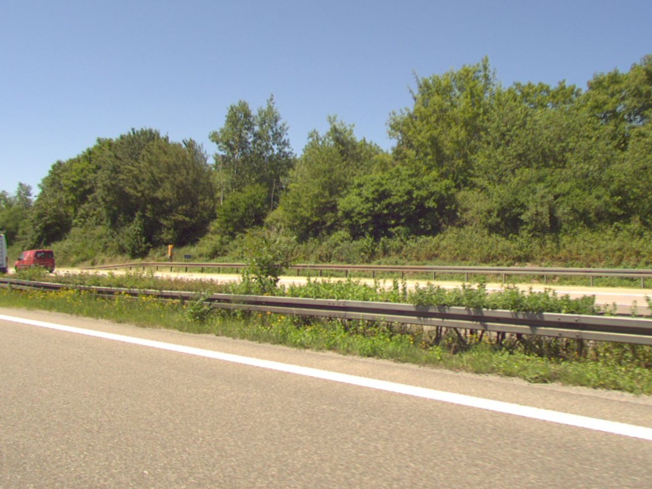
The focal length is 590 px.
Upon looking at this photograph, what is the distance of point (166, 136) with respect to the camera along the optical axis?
189ft

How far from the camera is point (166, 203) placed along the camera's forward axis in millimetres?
56569

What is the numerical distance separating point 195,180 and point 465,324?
4993cm

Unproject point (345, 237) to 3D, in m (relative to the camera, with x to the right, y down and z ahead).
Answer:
(1.32, -0.47, 40.13)

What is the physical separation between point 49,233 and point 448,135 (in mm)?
52458

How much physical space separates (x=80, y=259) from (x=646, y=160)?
177ft

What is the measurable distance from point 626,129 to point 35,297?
1209 inches

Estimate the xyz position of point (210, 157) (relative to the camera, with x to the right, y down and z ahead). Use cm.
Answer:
(-1093, -800, 5630)

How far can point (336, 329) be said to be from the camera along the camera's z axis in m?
9.79

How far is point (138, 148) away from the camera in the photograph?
5887cm

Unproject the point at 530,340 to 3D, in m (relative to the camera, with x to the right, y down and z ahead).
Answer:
(2.75, 1.26, 7.85)

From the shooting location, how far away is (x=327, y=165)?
42.2m

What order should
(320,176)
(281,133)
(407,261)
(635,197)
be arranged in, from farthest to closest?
(281,133) → (320,176) → (407,261) → (635,197)

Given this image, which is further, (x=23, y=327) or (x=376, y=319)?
(x=23, y=327)

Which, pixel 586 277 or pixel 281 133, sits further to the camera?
pixel 281 133

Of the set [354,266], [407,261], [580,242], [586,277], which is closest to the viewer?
[586,277]

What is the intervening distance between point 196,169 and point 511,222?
33749 millimetres

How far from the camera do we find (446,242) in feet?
115

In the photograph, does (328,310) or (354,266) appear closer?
(328,310)

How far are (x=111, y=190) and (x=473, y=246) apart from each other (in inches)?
1619

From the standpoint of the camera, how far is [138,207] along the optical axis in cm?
5906

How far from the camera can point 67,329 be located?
11891 mm

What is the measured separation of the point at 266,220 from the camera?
4822cm
